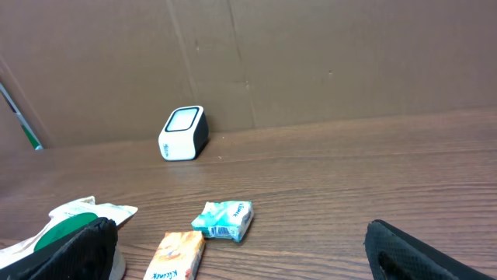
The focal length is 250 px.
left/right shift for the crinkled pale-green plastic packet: left: 31 mm
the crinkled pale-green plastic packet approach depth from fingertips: 180 mm
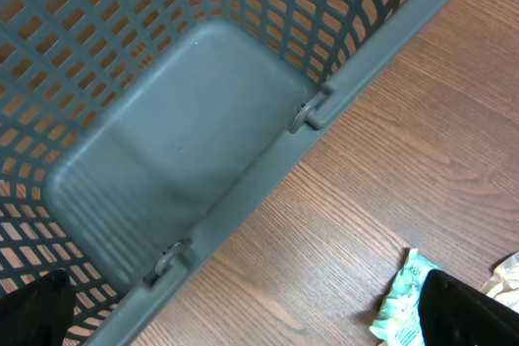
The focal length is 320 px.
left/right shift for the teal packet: right: 177 mm
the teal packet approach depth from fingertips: 166 mm
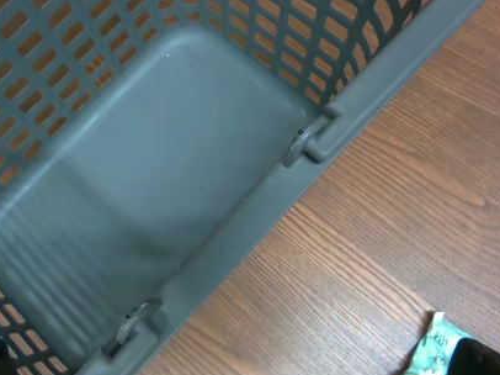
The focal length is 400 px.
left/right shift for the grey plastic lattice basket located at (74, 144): left: 155 mm
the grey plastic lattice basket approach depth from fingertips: 370 mm
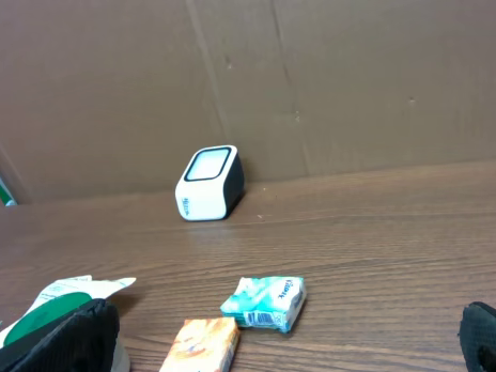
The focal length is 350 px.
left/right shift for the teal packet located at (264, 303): left: 31 mm
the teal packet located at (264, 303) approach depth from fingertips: 180 mm
